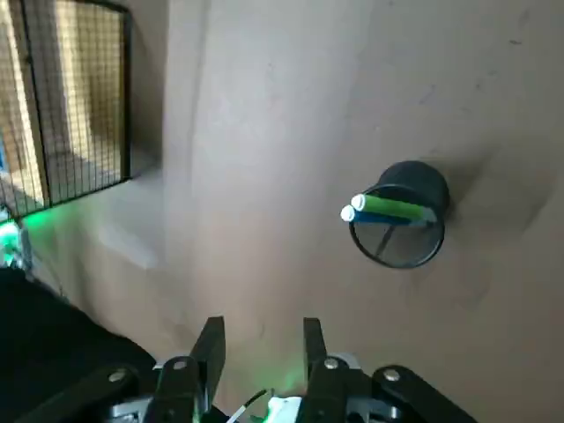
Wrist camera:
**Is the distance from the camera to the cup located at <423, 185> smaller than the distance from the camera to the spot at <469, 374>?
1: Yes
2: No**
1

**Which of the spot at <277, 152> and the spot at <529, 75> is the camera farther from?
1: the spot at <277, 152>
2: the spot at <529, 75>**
1

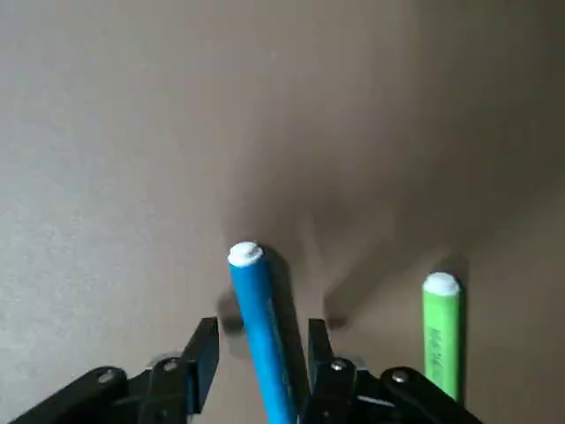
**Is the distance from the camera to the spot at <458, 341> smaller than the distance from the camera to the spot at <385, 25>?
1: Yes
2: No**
2

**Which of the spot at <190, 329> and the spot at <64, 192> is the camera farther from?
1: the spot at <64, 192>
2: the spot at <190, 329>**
2

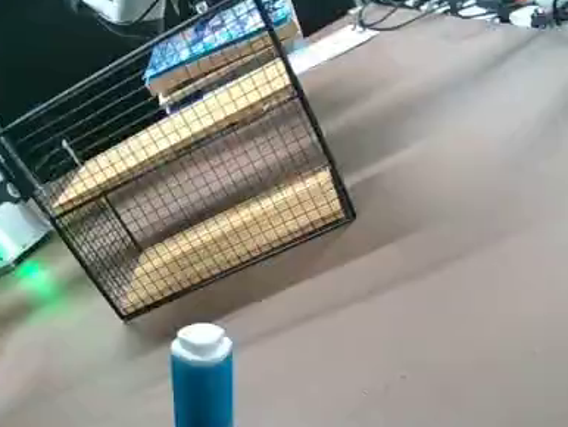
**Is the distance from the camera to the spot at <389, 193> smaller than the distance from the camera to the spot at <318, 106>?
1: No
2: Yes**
2

